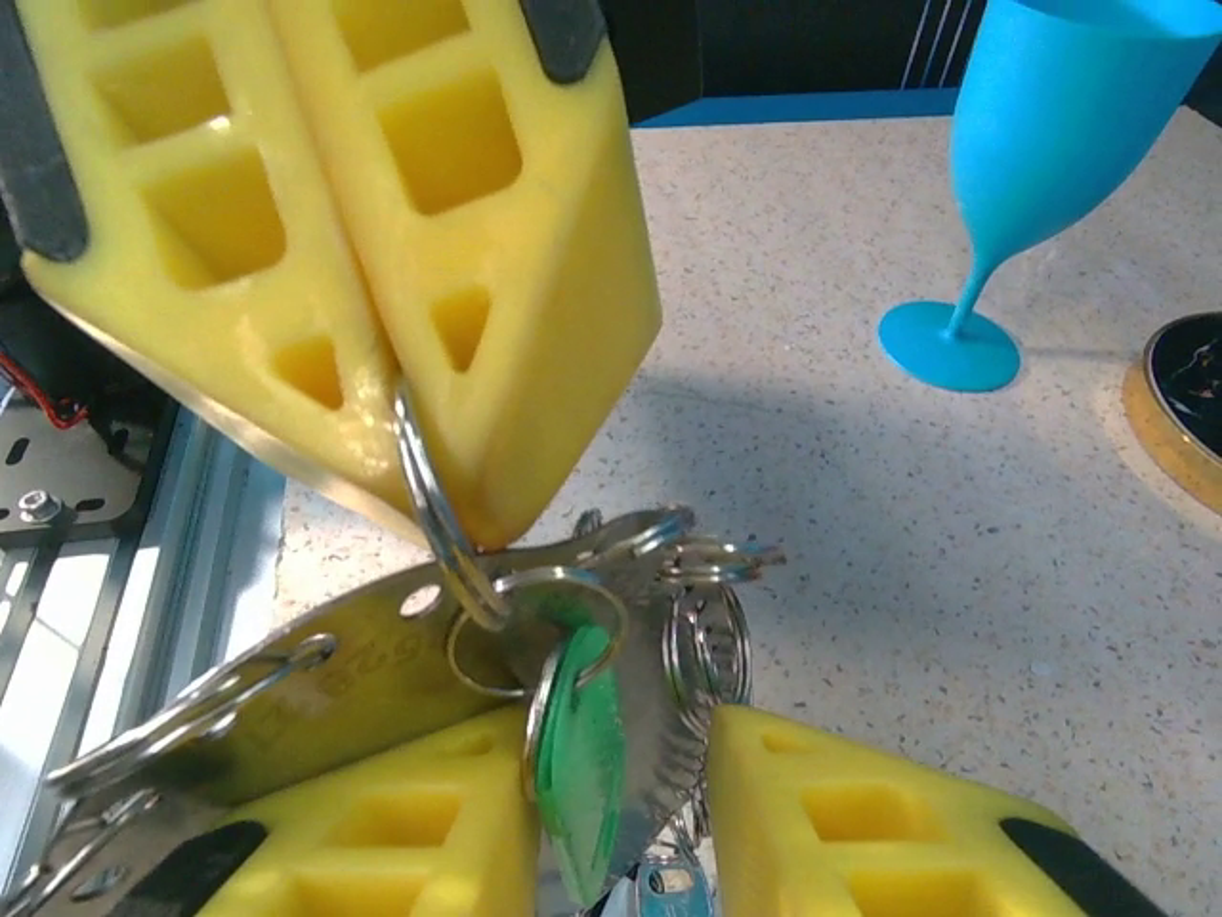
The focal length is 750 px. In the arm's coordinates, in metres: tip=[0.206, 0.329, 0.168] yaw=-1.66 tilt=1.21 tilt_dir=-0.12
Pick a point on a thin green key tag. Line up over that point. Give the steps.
Thin green key tag: pixel (583, 749)
Going straight down, the gripper lands at: (625, 743)
Offset right in the image ≈ -0.005 m
Offset up in the image ≈ -0.004 m
Image right, in the arm's axes = (cos(yaw), sin(yaw)) = (cos(-1.66), sin(-1.66)) = (-0.089, -0.996)
Image up, in the arm's axes = (-sin(yaw), cos(yaw)) = (0.996, -0.089)
Move = offset right · image right + offset up · image up = -0.005 · (-0.089, -0.996) + (-0.004) · (0.996, -0.089) = (-0.004, 0.005) m
Goal = tip + move = (0.206, 0.329) + (-0.004, 0.005) = (0.202, 0.334) m
Distance to move = √((-0.004)² + 0.005²) = 0.006 m
Already lined up (within 0.02 m)? 0.006 < 0.02, so yes
